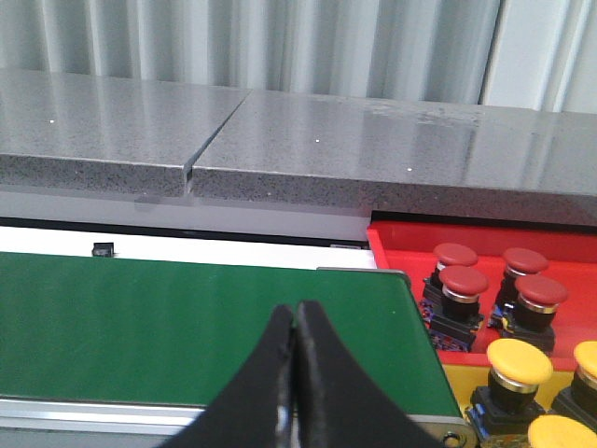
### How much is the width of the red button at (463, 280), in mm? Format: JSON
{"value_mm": 35}

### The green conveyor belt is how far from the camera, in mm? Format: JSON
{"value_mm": 299}

